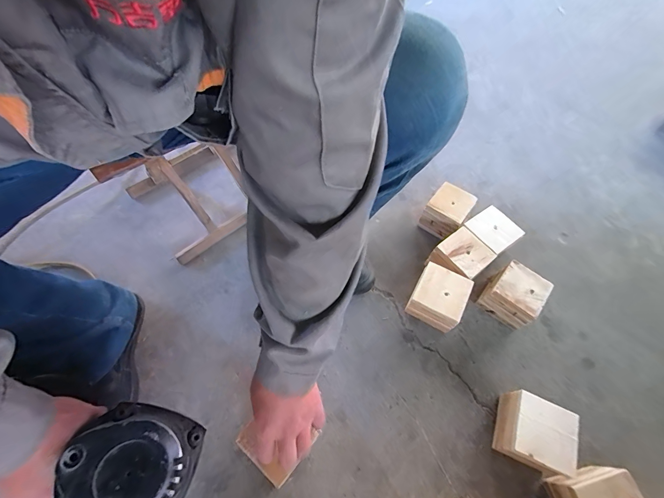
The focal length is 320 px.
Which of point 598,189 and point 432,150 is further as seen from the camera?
point 598,189

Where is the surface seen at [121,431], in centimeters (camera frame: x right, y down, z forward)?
(-19.0, 16.5, 29.0)

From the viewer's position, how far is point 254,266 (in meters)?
0.347

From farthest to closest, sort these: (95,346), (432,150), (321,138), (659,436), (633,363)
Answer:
(633,363), (659,436), (95,346), (432,150), (321,138)

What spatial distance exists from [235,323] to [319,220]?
0.450 metres

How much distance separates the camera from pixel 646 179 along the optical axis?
3.152 ft

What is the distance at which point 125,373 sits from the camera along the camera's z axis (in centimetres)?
54.8

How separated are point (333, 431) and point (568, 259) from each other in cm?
68.0

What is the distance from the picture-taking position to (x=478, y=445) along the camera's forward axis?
55.5 centimetres

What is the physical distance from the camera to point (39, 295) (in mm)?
429

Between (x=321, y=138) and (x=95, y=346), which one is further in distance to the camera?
(x=95, y=346)

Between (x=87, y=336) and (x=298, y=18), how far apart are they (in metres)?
0.544

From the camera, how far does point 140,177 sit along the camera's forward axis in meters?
0.831

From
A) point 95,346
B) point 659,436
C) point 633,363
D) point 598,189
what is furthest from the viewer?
point 598,189

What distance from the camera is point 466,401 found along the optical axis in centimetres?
59.3

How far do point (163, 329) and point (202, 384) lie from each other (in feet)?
0.469

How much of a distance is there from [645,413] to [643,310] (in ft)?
0.755

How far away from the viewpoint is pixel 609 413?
0.592 metres

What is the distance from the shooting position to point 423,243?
75.9 cm

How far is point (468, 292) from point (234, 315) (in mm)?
462

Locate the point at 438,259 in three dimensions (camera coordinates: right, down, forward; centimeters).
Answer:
(22.4, 2.3, 67.7)

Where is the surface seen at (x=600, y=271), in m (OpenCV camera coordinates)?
(0.645, 0.053, 0.771)

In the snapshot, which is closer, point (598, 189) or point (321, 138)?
point (321, 138)
